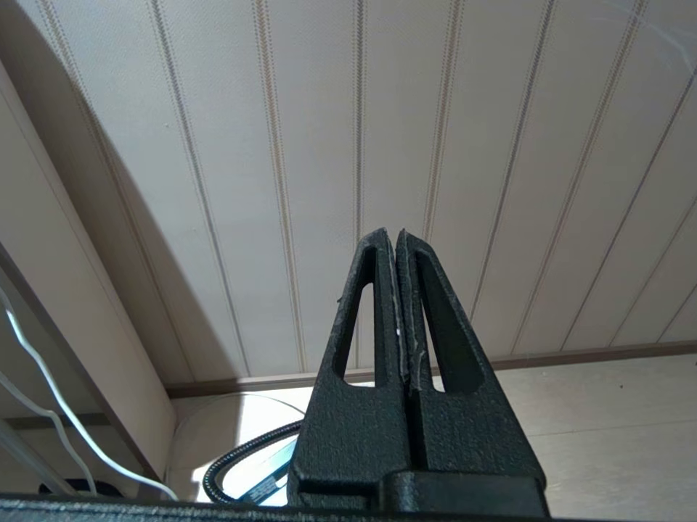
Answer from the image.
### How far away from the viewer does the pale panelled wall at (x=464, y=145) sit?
Its depth is about 655 millimetres.

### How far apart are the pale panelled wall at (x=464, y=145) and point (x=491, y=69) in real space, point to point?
Around 107 millimetres, point to point.

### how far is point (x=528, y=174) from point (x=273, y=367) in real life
643 millimetres or so.

